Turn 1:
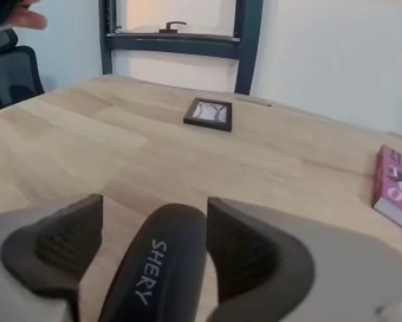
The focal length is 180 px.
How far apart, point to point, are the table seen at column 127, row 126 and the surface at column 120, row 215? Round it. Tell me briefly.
It comes to 23cm.
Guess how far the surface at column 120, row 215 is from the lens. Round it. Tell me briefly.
Estimated at 22cm.
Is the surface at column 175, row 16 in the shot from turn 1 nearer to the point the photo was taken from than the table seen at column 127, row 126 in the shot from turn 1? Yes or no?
no
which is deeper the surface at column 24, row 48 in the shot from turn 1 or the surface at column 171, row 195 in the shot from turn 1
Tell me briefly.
The surface at column 24, row 48 in the shot from turn 1 is further away.
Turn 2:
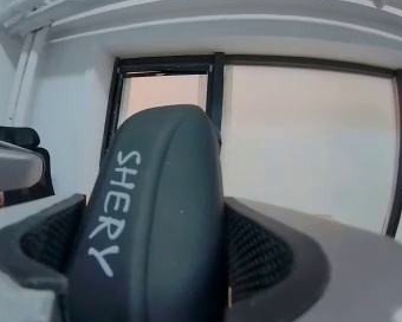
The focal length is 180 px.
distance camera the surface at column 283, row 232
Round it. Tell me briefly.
7cm or so.
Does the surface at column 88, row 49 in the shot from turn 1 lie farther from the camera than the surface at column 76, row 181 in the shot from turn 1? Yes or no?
yes
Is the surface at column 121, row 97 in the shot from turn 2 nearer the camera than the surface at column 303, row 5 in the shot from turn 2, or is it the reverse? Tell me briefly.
The closer one is the surface at column 303, row 5 in the shot from turn 2.
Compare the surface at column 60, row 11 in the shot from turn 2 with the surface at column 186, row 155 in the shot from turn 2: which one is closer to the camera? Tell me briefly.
Going with the surface at column 186, row 155 in the shot from turn 2.
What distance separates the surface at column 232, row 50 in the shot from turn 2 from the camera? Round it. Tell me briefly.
The camera is 120cm from the surface at column 232, row 50 in the shot from turn 2.
